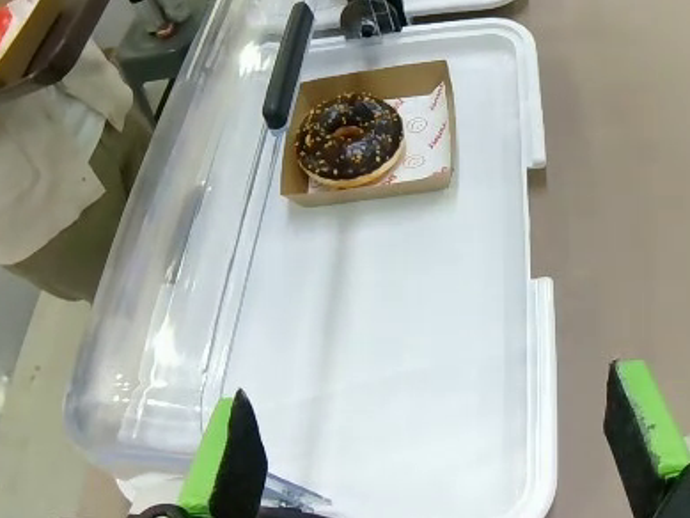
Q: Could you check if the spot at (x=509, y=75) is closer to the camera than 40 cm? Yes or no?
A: No
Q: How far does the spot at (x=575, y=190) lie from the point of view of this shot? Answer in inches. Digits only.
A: 18.9
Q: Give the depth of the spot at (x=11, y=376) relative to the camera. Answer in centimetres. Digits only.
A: 165.2
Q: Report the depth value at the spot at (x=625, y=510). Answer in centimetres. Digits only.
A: 35.6
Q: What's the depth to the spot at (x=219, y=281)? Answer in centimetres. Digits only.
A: 31.5
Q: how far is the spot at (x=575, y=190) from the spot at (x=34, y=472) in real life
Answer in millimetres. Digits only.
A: 1526
